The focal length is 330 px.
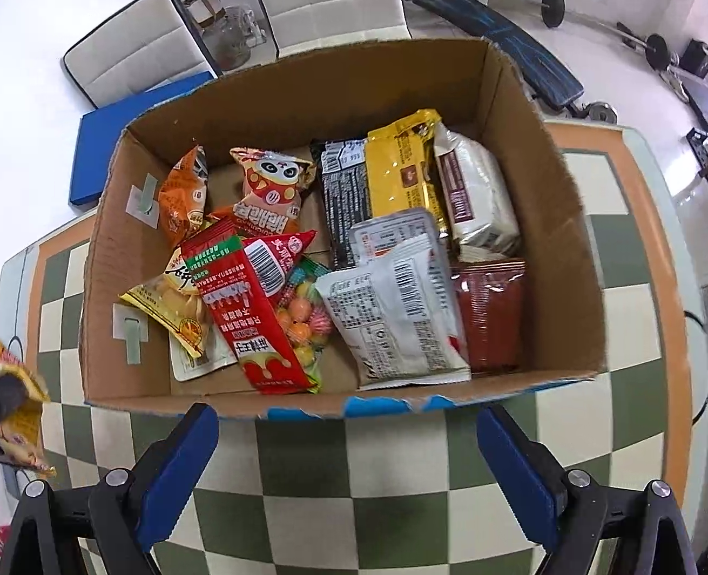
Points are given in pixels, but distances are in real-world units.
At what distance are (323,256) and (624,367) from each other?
283mm

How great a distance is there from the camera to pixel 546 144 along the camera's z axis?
0.538ft

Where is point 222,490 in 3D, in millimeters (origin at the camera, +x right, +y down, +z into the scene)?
(-116, 177, 237)

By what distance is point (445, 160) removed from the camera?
0.22 meters

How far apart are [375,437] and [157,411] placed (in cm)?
15.6

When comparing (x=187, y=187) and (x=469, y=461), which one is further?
(x=187, y=187)

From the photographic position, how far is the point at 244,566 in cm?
21.4

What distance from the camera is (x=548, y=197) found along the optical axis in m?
0.18

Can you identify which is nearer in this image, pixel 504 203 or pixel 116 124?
pixel 504 203

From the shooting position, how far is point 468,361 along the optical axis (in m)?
0.21

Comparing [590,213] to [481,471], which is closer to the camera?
[481,471]

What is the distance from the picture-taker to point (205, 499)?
0.775 feet

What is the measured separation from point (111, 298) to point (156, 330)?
0.06 meters

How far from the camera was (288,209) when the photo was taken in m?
0.25

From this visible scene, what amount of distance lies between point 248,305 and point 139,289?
99 mm

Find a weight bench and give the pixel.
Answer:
(500, 18)

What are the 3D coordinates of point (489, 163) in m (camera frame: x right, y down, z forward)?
(0.099, -0.093, 0.219)

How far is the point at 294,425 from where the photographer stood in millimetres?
245
